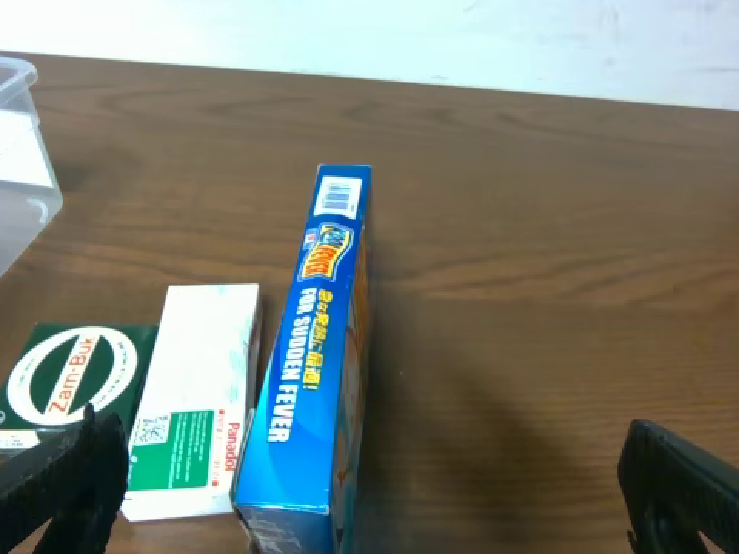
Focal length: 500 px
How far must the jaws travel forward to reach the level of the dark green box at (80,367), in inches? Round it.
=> 5 inches along the approach axis.
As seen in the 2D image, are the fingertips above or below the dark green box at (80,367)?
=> In the 2D image, the fingertips are below the dark green box at (80,367).
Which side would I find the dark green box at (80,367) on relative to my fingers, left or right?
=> I'm going with left.
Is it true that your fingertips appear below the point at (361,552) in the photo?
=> No.
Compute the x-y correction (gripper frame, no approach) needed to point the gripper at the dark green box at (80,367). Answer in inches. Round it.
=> It's 6 inches left and 3 inches down in the gripper's frame.
